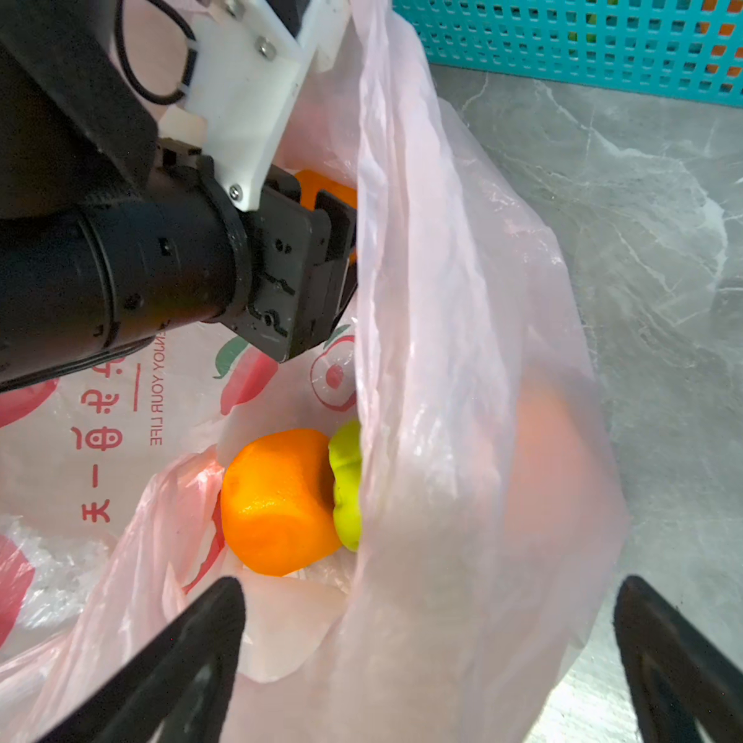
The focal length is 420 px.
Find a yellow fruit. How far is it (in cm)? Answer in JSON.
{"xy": [278, 481], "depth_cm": 20.7}
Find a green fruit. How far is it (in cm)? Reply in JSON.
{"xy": [345, 442], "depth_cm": 21.0}
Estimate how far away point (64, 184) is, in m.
0.083
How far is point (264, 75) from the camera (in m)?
0.128
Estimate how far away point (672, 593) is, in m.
0.206
